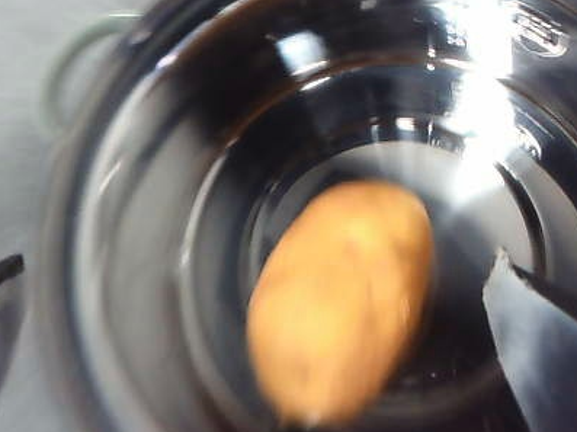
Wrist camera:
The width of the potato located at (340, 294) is 6.1 cm.
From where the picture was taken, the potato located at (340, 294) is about 23.0 cm away.
